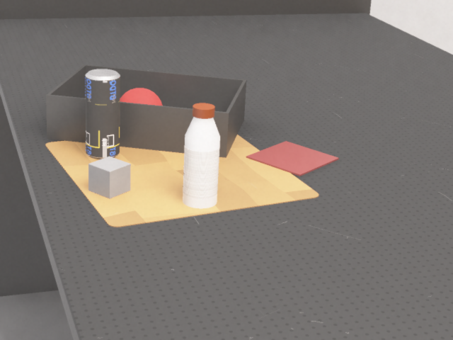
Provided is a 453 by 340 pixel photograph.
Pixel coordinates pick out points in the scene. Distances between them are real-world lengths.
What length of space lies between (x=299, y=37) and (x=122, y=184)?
1.093 metres

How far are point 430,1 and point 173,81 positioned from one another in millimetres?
3042

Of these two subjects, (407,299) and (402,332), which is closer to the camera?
(402,332)

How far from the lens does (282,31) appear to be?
2.324m

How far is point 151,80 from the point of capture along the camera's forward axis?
1.629 m

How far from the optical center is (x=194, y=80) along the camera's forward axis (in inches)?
63.61

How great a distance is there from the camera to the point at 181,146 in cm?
145.4

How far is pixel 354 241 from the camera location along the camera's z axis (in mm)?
1187

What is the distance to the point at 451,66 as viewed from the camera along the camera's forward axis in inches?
81.81

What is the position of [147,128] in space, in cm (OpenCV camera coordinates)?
(-12.7, -6.7, 145.2)

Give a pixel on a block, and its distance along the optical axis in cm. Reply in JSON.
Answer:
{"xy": [109, 177], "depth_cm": 126.0}

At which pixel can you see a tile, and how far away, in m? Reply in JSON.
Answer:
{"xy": [292, 158], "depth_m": 1.454}

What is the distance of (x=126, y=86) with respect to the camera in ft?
5.382

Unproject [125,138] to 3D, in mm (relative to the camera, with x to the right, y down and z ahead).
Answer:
(-164, -51, 1465)

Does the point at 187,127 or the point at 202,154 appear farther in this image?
the point at 187,127

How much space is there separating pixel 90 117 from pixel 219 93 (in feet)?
1.006

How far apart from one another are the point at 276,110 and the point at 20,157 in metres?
0.496

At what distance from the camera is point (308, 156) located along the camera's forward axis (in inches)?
57.75

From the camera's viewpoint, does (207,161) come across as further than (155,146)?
No
